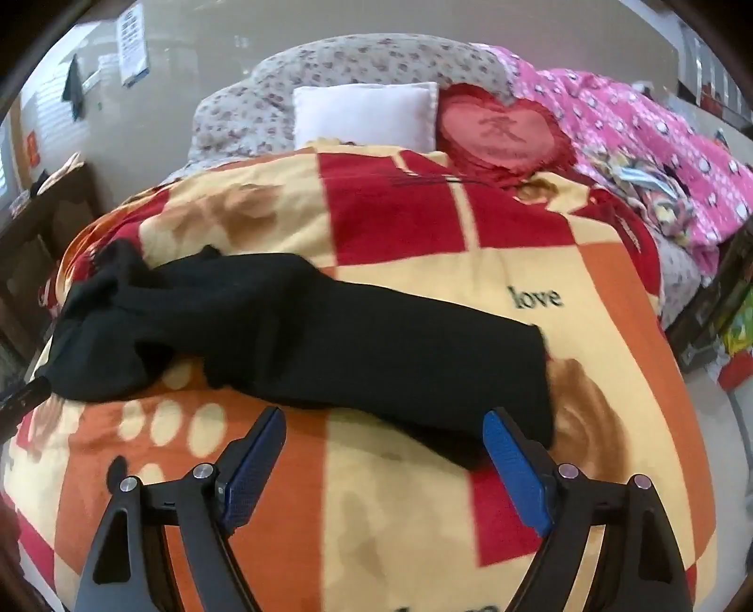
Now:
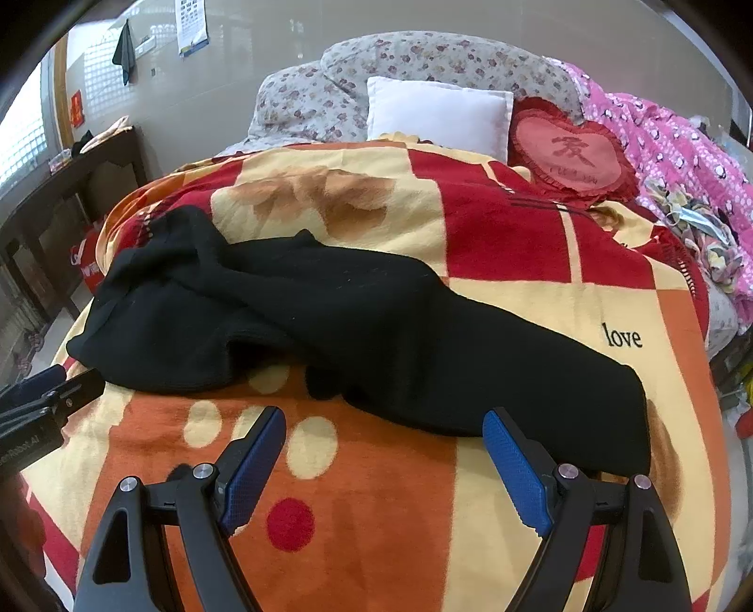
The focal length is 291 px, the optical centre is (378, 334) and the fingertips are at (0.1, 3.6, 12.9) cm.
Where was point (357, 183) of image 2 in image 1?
[251, 195]
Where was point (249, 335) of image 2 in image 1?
[159, 341]
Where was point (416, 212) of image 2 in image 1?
[303, 211]
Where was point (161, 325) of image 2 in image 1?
[102, 343]
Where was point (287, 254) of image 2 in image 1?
[192, 268]
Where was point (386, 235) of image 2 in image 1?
[280, 237]
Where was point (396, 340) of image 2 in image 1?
[259, 326]
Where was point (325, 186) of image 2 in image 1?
[226, 202]
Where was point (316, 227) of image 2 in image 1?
[220, 240]
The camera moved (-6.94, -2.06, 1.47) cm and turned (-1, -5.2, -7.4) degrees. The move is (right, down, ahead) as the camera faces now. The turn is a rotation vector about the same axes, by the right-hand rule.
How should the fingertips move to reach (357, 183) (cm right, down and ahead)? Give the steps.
In image 1: (251, 195)
Lens distortion: too large to triangulate
Estimated depth: about 25.7 cm
Right of the camera: about -2.0 cm
Down from the camera: about -14.8 cm
From the fingertips = (right, down, depth) - fingertips = (-2.0, -14.8, 25.7) - (0.1, 3.6, 12.9) = (-2.1, -18.4, 12.8) cm
Between the fingers? no
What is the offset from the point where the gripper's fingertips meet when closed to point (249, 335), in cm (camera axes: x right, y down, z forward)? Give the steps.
In image 1: (159, 341)
Lens distortion: too large to triangulate
Estimated depth: about 14.8 cm
Right of the camera: about -7.1 cm
Down from the camera: about 0.1 cm
From the fingertips = (right, down, depth) - fingertips = (-7.1, 0.1, 14.8) - (0.1, 3.6, 12.9) = (-7.2, -3.5, 1.9) cm
Between the fingers? no
